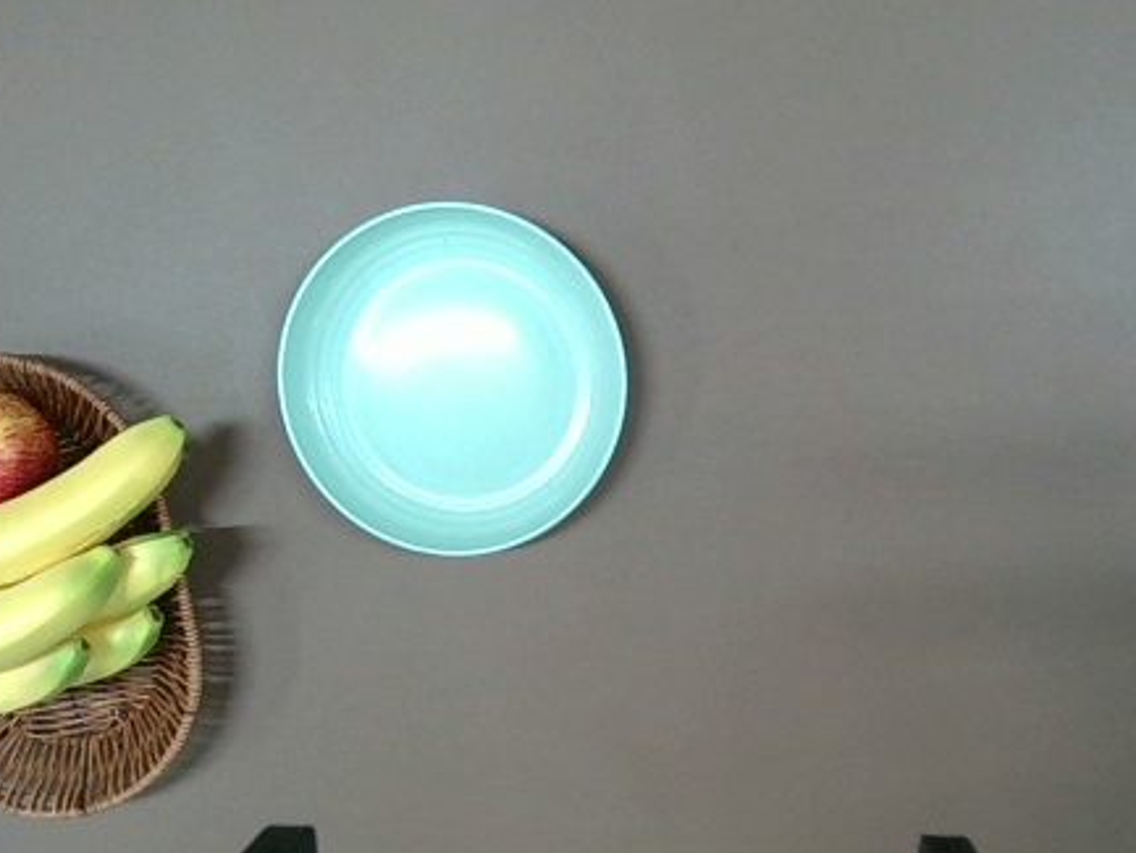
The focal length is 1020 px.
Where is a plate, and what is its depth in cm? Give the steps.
Position in the image: (449, 347)
Edge pixels: (452, 203), (452, 555)
Apparent span = 555 - 203 = 352 px
Actual span ≈ 19.8 cm
Distance = focal length * actual span / apparent span = 1020 * 19.8 / 352 = 57.4 cm
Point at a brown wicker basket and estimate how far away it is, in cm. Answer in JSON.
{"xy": [93, 746], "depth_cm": 62.2}
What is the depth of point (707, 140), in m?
0.575
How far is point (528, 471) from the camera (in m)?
0.595
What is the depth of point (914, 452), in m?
0.600
